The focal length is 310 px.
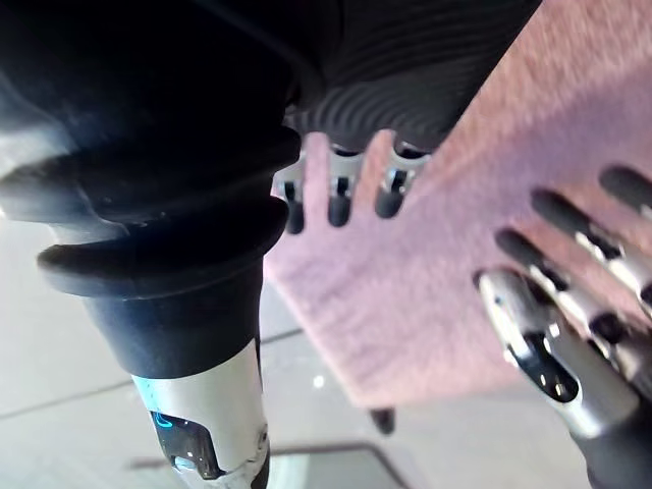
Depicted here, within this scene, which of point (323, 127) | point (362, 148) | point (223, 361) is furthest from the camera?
point (362, 148)

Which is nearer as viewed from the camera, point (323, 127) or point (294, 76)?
point (294, 76)

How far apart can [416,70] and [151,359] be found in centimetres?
8.7

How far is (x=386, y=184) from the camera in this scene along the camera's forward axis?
0.544ft

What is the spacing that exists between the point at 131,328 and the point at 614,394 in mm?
217

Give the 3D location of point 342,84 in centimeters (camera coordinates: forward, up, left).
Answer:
(7.3, 4.1, -0.6)

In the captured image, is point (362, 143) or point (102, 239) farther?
point (362, 143)

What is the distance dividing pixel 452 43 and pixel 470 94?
0.02m

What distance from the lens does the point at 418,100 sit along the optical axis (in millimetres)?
81

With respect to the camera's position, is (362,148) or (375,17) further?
(362,148)

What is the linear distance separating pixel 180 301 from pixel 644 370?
22.6 centimetres

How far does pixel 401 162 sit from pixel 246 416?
0.389 ft

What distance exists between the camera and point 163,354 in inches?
2.59

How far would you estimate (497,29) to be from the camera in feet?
0.20

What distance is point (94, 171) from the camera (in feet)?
0.14

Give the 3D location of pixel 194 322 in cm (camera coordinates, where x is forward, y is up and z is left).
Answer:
(6.4, -1.4, 2.6)

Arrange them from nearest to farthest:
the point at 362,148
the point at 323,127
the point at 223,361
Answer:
1. the point at 223,361
2. the point at 323,127
3. the point at 362,148

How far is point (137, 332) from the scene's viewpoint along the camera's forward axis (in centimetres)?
6.3

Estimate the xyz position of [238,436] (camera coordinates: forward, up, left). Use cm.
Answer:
(8.5, -5.0, 2.2)

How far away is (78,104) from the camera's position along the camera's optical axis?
3.9 centimetres

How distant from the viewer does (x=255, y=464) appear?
9.5 centimetres

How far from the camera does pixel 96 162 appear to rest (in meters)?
0.04

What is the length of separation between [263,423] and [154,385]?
1.48 inches
